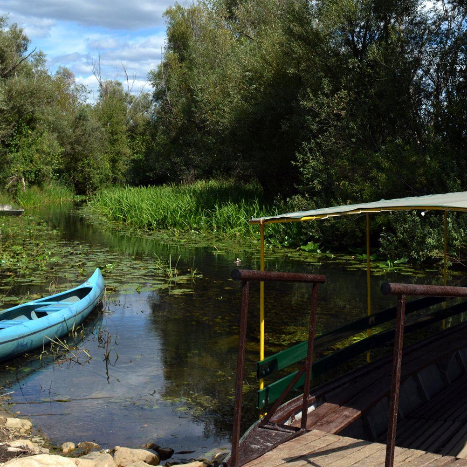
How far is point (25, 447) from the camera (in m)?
5.801
